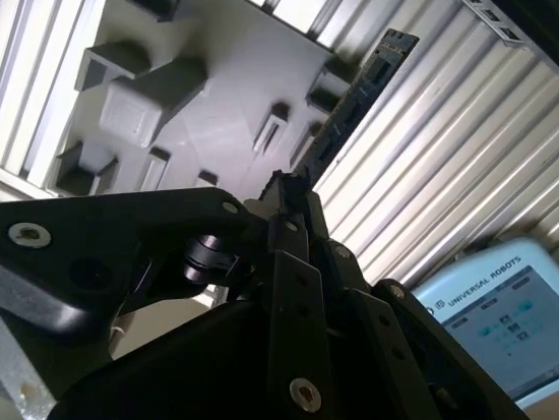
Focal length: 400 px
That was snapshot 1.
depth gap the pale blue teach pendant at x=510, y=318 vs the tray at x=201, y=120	5.9 centimeters.
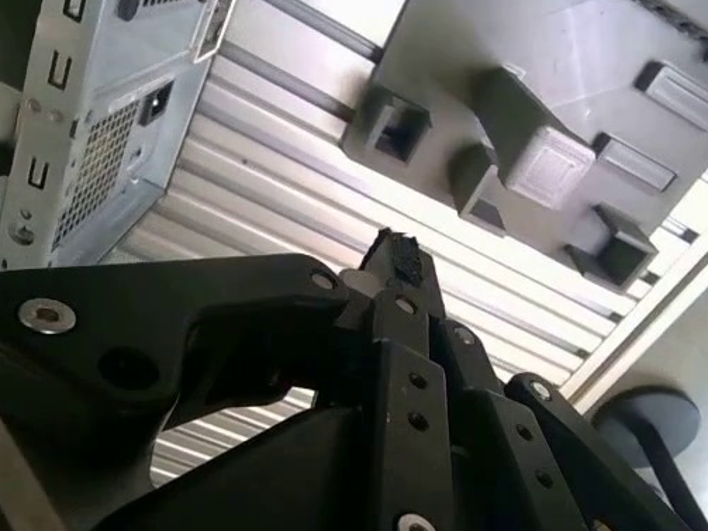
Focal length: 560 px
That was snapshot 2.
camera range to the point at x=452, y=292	41.0 centimeters.
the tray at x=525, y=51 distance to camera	32.1 centimeters.
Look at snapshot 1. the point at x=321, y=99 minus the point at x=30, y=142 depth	-5.0 centimeters.
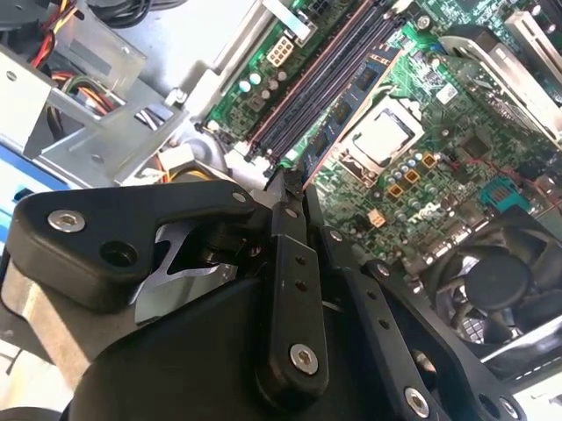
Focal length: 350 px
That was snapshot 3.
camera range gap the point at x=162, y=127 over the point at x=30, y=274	17.6 centimeters.
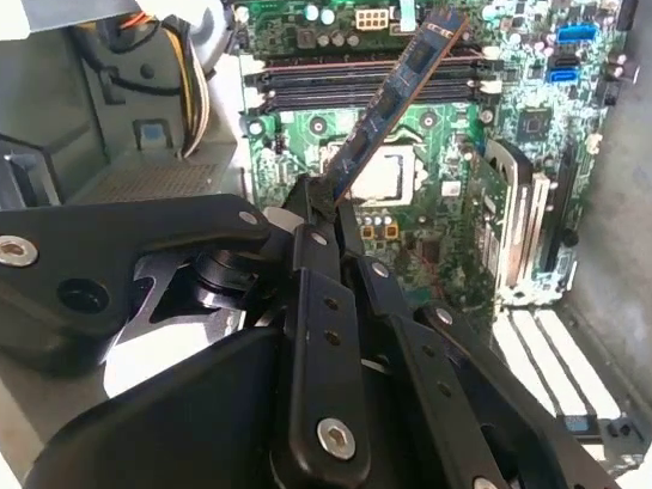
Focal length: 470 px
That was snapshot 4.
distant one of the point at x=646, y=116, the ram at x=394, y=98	The point at x=646, y=116.
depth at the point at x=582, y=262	37.4 centimeters.
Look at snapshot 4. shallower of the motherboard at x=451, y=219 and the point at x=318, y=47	The point at x=318, y=47.
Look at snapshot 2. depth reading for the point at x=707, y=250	38.4 centimeters.
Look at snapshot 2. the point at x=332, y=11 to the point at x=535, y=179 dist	17.5 centimeters.
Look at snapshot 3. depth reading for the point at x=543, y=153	24.7 centimeters.
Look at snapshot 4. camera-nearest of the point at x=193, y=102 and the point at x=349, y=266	The point at x=349, y=266.
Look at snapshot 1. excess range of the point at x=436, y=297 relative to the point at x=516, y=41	10.3 centimeters.
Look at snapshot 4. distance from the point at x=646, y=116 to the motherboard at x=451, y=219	13.7 centimeters.
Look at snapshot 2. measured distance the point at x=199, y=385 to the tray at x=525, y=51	29.7 centimeters.
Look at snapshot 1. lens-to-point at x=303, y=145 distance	33.5 centimeters.
